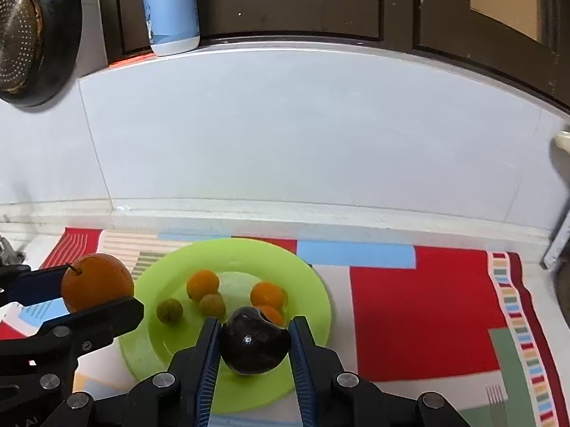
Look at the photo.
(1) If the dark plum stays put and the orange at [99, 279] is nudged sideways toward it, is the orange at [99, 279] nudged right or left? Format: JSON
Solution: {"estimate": "right"}
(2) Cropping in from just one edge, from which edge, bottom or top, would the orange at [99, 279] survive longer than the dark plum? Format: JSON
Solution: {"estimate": "bottom"}
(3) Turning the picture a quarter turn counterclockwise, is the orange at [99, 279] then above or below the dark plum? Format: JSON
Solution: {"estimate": "below"}
